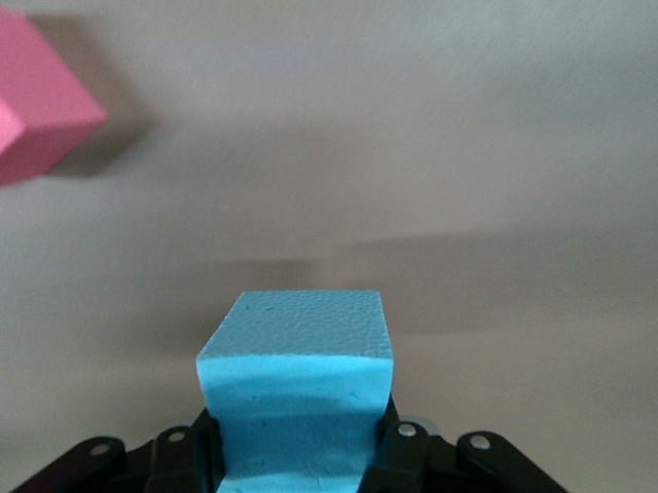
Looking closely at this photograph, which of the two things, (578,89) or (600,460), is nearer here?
(578,89)

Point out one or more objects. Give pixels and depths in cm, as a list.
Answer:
- red block (41, 92): 17.9 cm
- teal block (297, 380): 11.3 cm

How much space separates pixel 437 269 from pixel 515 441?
0.16 m

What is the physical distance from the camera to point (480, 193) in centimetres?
22.1

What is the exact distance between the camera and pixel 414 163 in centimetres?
21.7

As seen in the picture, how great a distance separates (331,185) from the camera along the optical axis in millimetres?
224

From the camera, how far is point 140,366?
28.0cm

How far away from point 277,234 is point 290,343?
125mm

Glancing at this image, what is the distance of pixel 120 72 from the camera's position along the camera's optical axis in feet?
0.68

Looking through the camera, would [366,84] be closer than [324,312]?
No

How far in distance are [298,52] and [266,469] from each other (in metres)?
0.18

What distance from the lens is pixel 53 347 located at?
277 mm

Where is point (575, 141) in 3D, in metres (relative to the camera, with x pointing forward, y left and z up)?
(0.208, -0.129, 0.057)

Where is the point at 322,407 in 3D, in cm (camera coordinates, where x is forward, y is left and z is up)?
(11.6, 0.3, -4.6)

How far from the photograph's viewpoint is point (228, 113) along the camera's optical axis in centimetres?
21.1

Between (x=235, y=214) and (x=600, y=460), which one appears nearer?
(x=235, y=214)

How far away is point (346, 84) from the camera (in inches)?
8.00

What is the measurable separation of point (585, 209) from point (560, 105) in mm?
60
